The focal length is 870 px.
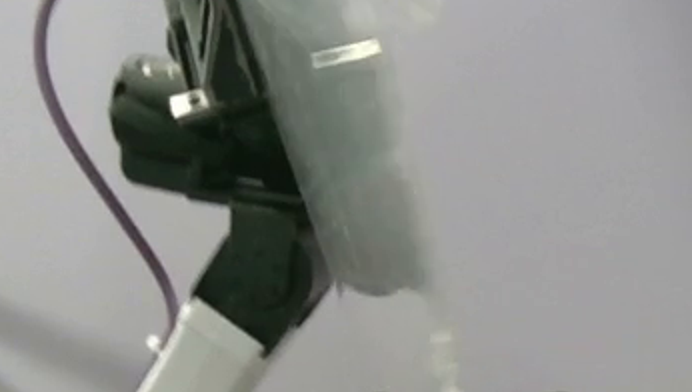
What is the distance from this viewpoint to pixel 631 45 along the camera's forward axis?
735mm

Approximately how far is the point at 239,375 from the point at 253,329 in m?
0.031

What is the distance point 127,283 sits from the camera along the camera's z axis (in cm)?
87.8

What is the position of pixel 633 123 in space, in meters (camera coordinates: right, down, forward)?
(0.249, -0.064, 0.741)

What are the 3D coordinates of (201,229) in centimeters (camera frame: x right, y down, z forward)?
(-13.1, 3.3, 83.8)

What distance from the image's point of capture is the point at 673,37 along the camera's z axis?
72.4cm

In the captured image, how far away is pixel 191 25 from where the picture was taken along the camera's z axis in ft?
1.341

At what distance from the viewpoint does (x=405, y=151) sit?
80.2cm

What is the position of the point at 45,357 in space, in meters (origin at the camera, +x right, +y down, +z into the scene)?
(-0.302, 0.166, 0.919)

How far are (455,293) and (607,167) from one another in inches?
7.11

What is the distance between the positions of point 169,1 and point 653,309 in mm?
519

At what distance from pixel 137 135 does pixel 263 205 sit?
7.7 cm

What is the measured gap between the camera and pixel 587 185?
2.488ft

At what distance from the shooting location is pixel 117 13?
83.7cm

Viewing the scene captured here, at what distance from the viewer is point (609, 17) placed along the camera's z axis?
738 mm

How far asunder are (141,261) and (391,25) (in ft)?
1.075

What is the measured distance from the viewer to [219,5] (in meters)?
0.394

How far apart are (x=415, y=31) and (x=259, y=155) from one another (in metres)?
0.356
